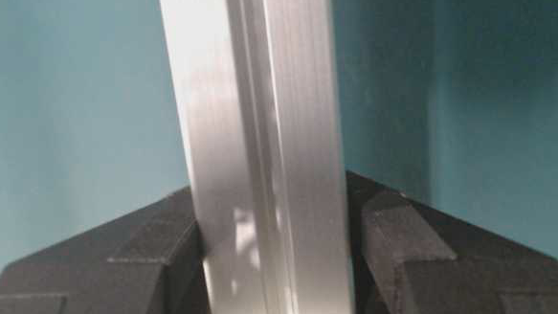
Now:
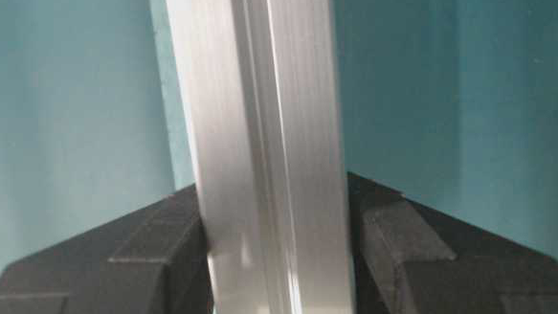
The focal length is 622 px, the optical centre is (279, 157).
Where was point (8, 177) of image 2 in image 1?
[36, 222]
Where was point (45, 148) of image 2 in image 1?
[78, 187]
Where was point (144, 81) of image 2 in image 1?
hidden
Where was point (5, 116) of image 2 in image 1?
[32, 151]
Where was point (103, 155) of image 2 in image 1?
[144, 192]
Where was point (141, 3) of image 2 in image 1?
hidden
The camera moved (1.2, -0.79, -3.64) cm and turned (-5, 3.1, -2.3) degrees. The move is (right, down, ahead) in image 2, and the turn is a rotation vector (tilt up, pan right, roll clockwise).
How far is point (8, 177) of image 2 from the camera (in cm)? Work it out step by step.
Match in image 1: (36, 222)
Lens distortion: small
With the camera's turn undone = (36, 222) rotated by (5, -3.1, 2.3) degrees = (-4, 158)
Disparity in y = 158 - 177 = -19 px
Pixels from centre = 158 - 157 = 1 px
Depth = (focal length * move down - pixels from centre * move ahead) / disparity = (622 * (-0.79) - 1 * (-3.64)) / (-19) = (-491.38 - (-3.64)) / (-19) = -487.74 / (-19) = 25.7 cm
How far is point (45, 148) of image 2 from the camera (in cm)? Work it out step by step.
Match in image 1: (78, 187)
Lens distortion: small
With the camera's turn undone = (78, 187) rotated by (5, -3.1, 2.3) degrees = (40, 124)
Disparity in y = 124 - 148 = -24 px
Pixels from centre = 124 - 157 = -33 px
Depth = (focal length * move down - pixels from centre * move ahead) / disparity = (622 * (-0.79) - (-33) * (-3.64)) / (-24) = (-491.38 - 120.12) / (-24) = -611.5 / (-24) = 25.5 cm
